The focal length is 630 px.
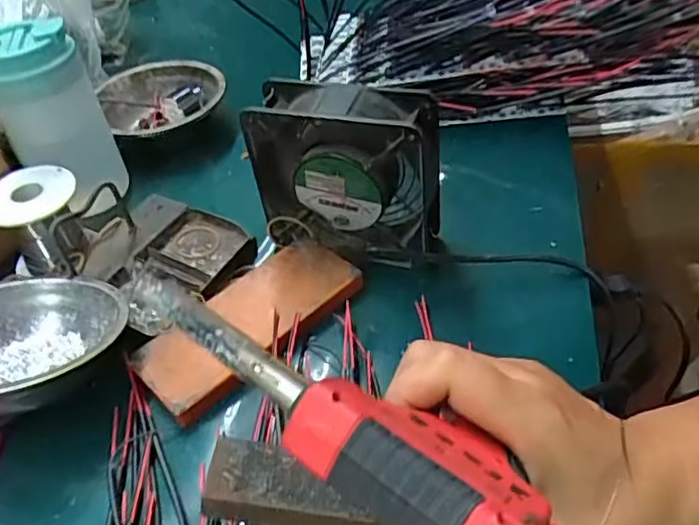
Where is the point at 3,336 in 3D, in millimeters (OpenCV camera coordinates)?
(-230, 49, 418)

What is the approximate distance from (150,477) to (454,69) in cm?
41.6

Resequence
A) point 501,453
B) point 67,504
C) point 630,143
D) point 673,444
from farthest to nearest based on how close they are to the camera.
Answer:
1. point 630,143
2. point 67,504
3. point 673,444
4. point 501,453

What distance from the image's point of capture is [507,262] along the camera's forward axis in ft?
1.385

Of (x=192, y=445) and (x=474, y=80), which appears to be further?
(x=474, y=80)

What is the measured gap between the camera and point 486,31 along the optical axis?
0.534 meters

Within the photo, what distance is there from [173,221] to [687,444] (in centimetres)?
36.9

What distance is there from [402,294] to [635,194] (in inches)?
30.93

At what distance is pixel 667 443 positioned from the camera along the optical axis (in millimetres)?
276

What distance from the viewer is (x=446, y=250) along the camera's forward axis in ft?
1.414

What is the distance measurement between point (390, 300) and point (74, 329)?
0.214 metres

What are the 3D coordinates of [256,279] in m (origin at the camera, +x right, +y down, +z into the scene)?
(-0.064, 0.011, 0.430)

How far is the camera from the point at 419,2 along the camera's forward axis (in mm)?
627

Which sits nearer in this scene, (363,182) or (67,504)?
(67,504)

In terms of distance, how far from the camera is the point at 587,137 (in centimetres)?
104.8

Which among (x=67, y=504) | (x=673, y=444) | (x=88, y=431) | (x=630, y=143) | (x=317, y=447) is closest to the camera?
(x=317, y=447)

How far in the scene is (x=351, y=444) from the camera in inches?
7.89

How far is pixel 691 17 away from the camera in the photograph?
532 mm

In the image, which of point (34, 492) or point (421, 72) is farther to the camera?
point (421, 72)

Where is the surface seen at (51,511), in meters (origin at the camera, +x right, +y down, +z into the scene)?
(-0.162, 0.135, 0.341)

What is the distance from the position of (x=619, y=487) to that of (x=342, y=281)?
0.712 feet

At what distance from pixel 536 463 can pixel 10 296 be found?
13.92 inches

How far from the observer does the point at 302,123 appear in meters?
0.387
